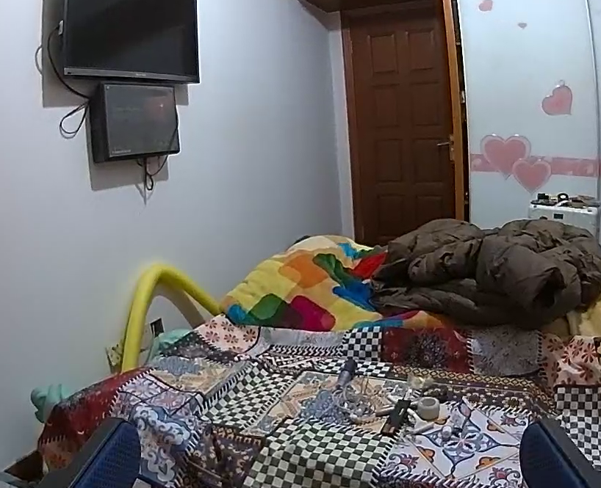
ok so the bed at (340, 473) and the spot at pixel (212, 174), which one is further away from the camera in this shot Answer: The spot at pixel (212, 174)
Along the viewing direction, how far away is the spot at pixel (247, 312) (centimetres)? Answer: 125.5 centimetres
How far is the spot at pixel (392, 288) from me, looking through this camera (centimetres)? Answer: 119.1 centimetres
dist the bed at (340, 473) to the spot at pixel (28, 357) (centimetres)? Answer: 117.1 centimetres
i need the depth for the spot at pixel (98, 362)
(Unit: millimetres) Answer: 1534 millimetres
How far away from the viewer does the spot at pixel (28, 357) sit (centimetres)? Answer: 126.4 centimetres
